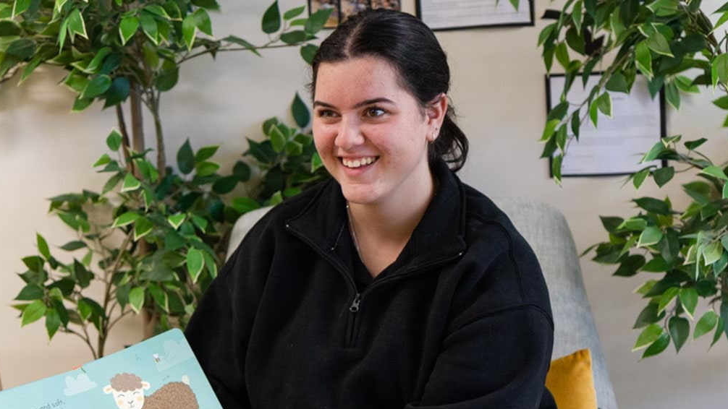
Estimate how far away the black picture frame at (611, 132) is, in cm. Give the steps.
Endpoints: (546, 110), (666, 110)
Actual span ≈ 28.3 cm
Span in pixels = 666 − 546 = 120 px
Focal length ≈ 930 px
Depth = focal length × actual span / span in pixels = 930 × 28.3 / 120 = 219.3 cm
